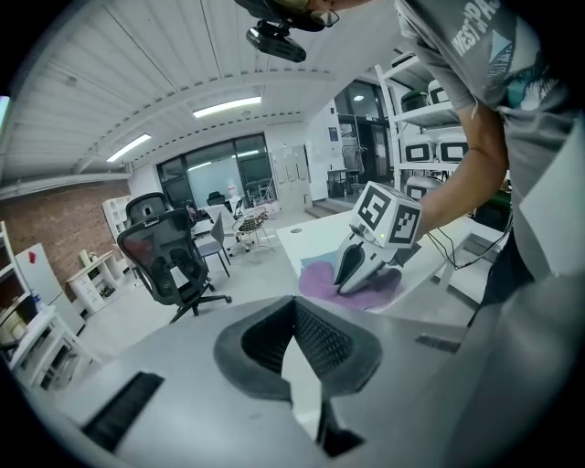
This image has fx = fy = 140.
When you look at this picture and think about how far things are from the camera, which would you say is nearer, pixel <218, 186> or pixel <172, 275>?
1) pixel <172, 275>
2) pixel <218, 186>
1
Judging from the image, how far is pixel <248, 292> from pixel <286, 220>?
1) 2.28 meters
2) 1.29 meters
1
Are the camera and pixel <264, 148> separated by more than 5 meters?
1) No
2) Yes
1
